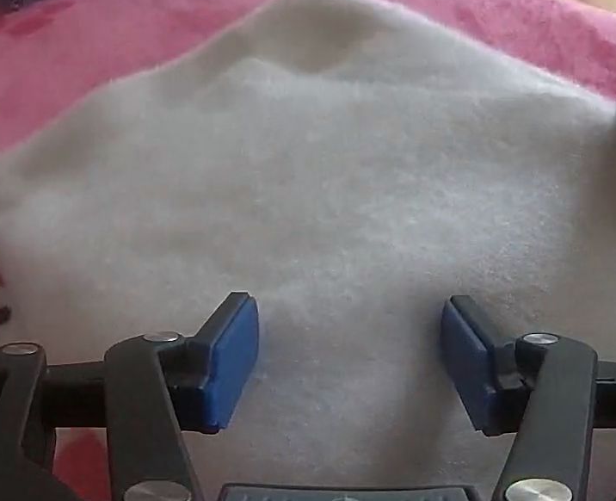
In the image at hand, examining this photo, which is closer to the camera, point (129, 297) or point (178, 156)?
point (129, 297)

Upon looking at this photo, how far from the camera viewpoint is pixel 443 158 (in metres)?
0.194

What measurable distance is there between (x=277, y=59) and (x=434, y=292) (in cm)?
15.5

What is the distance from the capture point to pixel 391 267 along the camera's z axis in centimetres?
16.8

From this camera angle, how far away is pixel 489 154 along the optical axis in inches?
7.49

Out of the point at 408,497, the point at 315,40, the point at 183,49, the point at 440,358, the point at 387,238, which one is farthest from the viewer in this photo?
the point at 183,49

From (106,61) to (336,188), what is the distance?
328 mm

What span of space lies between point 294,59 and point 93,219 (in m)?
0.114

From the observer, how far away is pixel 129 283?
18.7cm

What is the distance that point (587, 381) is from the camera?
86 mm

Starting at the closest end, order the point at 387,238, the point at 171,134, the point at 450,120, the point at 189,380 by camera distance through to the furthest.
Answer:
the point at 189,380 < the point at 387,238 < the point at 450,120 < the point at 171,134

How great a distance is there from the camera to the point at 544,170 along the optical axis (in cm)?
18.2

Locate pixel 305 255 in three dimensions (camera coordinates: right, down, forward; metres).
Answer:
(-0.001, 0.001, 0.177)

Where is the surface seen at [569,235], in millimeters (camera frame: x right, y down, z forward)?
(71, -3, 166)

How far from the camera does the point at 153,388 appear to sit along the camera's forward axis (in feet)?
0.294

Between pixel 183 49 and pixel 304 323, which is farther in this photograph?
pixel 183 49

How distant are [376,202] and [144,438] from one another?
0.122 metres

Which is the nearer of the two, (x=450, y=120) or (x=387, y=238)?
(x=387, y=238)

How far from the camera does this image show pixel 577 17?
14.39 inches

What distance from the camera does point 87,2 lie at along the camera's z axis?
0.565m

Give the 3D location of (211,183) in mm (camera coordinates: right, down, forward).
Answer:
(-32, -22, 211)

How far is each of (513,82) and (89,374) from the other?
0.179m

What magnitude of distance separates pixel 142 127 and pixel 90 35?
0.306 metres
